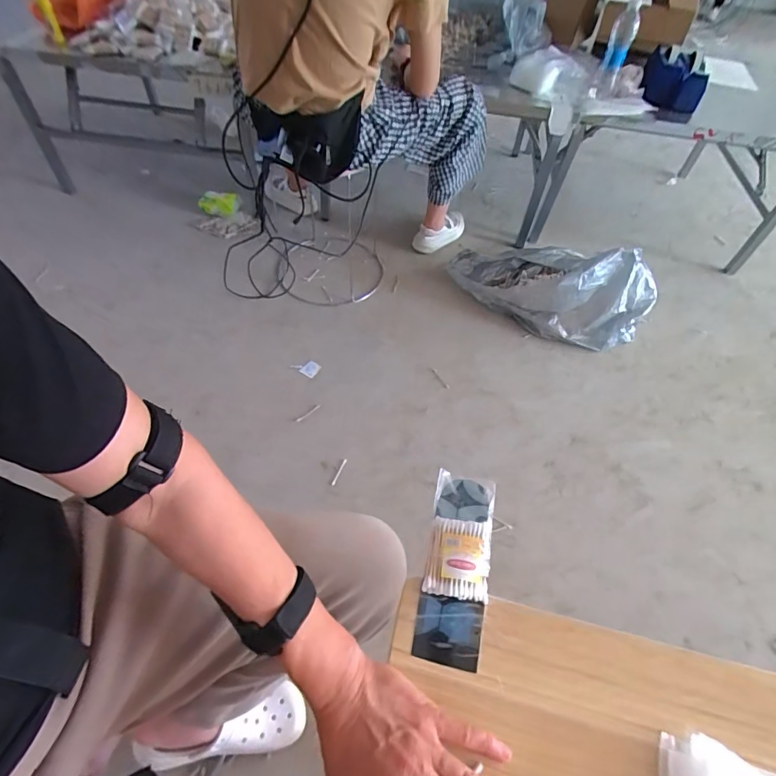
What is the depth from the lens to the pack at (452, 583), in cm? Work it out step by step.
Edge pixels: (473, 478), (443, 666)
Actual size across the line of sight ≈ 19.0 cm
Apparent size = √((473 - 443)² + (666 - 478)²) = 190 px
Focal length ≈ 440 px
Depth = focal length × actual size / apparent size = 440 × 19.0 / 190 = 44.0 cm
